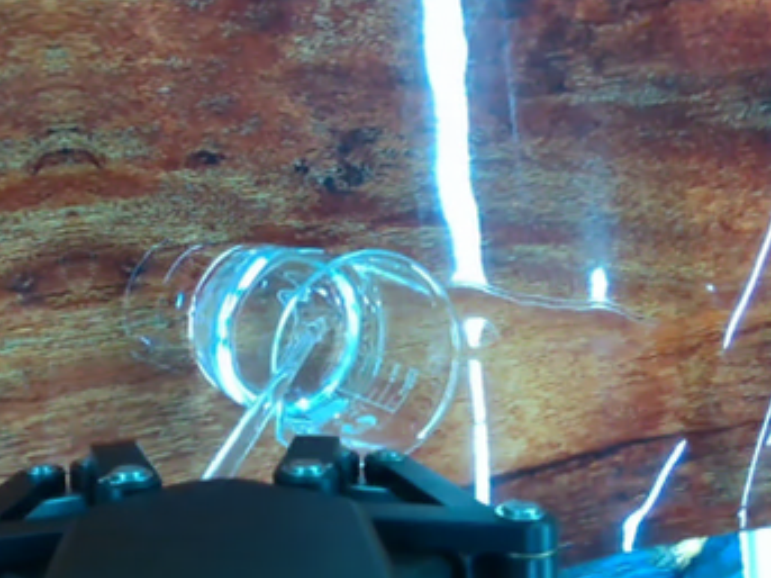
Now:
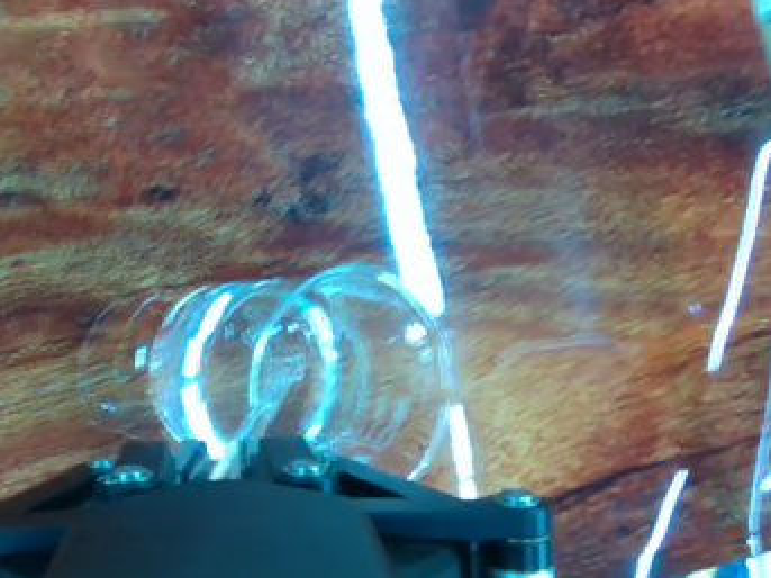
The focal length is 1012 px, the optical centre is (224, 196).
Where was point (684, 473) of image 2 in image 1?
[682, 446]
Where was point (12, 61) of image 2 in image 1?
[75, 29]
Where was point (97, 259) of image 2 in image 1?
[143, 215]
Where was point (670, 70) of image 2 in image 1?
[712, 64]
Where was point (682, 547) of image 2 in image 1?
[676, 516]
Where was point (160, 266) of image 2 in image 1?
[201, 225]
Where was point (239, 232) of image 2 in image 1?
[277, 198]
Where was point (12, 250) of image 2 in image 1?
[67, 203]
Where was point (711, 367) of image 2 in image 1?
[722, 352]
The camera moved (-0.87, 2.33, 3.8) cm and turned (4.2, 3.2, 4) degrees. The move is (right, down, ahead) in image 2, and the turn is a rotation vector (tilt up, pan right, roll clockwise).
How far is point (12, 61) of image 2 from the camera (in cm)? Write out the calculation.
Same point in image 1: (75, 29)
Lens distortion: small
Without the rotation = (75, 29) rotated by (-4.2, -3.2, -4) degrees = (10, 116)
Shift in y = 116 − 61 = 55 px
Pixels from centre = 116 − 196 = -80 px
Depth = (focal length × move down − pixels from centre × move ahead) / shift = (1012 × 2.33 − (-80) × 3.8) / 55 = (2357.96 − (-304)) / 55 = 2661.96 / 55 = 48.4 cm
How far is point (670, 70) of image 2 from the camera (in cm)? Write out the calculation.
Same point in image 1: (712, 64)
Lens distortion: small
Without the rotation = (712, 64) rotated by (-4.2, -3.2, -4) degrees = (633, 111)
Shift in y = 111 − 70 = 41 px
Pixels from centre = 111 − 196 = -85 px
Depth = (focal length × move down − pixels from centre × move ahead) / shift = (1012 × 2.33 − (-85) × 3.8) / 41 = (2357.96 − (-323)) / 41 = 2680.96 / 41 = 65.4 cm
